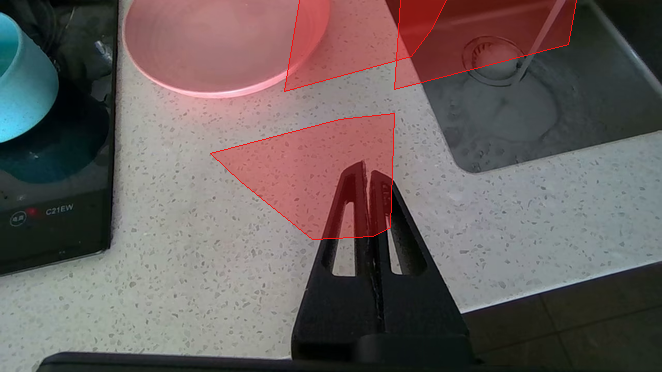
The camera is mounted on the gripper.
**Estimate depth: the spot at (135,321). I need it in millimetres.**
243

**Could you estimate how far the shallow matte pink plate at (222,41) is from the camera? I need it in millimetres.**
346

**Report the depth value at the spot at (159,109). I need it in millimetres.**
311

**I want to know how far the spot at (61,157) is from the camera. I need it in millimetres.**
298

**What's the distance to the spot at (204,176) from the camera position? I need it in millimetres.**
284

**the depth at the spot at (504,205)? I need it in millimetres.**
268

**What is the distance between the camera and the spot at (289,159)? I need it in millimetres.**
287

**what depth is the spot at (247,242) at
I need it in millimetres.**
263

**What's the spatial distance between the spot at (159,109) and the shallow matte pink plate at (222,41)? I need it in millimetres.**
99

